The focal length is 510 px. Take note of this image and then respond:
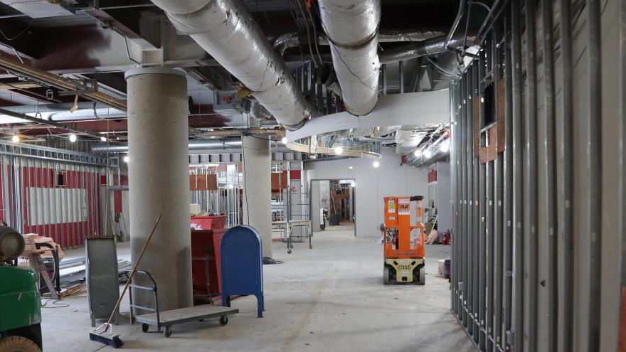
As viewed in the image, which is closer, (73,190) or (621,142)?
(621,142)

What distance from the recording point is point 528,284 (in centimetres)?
403

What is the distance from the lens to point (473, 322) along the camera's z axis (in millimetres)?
6194

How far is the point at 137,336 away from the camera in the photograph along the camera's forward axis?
21.4 feet

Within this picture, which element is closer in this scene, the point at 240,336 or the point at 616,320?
the point at 616,320

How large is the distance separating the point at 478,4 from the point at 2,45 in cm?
615

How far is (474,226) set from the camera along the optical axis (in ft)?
20.5

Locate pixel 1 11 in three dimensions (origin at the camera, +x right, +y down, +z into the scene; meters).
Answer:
(-4.08, -2.16, 6.45)

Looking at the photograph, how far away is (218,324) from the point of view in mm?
7041

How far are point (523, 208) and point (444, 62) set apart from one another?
345 cm

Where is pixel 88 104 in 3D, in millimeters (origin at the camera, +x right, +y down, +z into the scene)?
(-4999, -1599, 11055)

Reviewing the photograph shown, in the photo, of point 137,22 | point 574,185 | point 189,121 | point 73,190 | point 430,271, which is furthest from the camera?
point 73,190

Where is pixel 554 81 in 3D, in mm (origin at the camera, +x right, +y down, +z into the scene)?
(1655, -649, 3565)

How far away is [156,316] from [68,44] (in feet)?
13.7

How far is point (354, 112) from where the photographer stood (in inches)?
314

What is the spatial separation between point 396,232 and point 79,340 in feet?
19.9

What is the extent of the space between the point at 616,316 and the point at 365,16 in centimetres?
265

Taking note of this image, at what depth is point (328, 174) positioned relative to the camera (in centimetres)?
2234

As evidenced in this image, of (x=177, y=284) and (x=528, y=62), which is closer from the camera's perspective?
(x=528, y=62)

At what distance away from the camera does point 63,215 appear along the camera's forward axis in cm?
1766

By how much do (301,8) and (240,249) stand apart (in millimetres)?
3823

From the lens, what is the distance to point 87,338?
6456mm

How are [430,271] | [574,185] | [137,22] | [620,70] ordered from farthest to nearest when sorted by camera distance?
[430,271]
[137,22]
[574,185]
[620,70]
